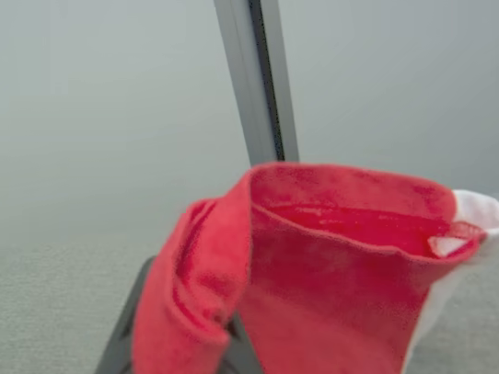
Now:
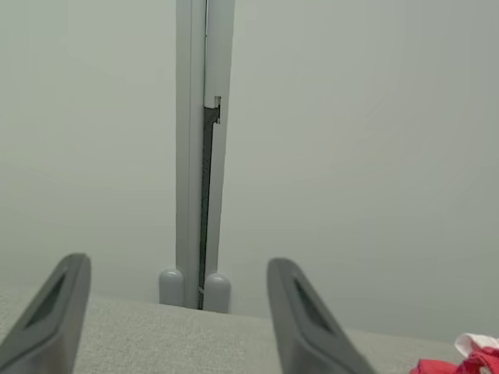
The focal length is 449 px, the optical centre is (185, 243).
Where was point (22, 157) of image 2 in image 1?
[59, 100]
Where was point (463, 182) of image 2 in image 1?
out of view
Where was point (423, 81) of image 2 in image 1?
out of view
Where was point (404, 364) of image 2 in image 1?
out of view
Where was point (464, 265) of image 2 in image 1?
out of view
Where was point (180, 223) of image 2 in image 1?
[246, 126]
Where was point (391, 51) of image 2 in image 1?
out of view
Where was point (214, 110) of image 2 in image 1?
out of view
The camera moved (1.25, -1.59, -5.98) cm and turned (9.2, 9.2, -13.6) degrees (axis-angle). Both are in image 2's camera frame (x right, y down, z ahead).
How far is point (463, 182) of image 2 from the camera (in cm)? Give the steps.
In image 1: out of view, so can't triangulate
Estimated depth ≈ 53.9 cm
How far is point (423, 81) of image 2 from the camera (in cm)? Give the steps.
In image 1: out of view, so can't triangulate
Estimated depth ≈ 50.3 cm
